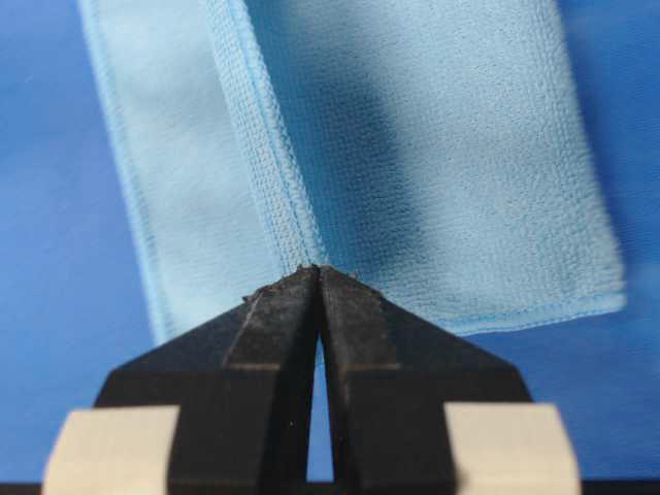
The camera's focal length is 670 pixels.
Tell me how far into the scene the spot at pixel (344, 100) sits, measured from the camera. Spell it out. Twenty centimetres
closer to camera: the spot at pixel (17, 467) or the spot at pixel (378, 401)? The spot at pixel (378, 401)
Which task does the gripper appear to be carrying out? Folding or unfolding a cloth
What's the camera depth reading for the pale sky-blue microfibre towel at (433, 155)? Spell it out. Twenty centimetres
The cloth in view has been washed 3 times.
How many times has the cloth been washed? 3 times
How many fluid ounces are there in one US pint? There are 16 US fluid ounces in one US pint.
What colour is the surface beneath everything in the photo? The surface is a deep blue.
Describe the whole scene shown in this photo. A light blue cloth with stitched edges lies partly folded on a deep blue surface. A black two-fingered gripper with pale patches on its sides reaches in from the bottom, with its tips together at the cloth's folded edge.
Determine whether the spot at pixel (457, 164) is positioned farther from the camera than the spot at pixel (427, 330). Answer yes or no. Yes
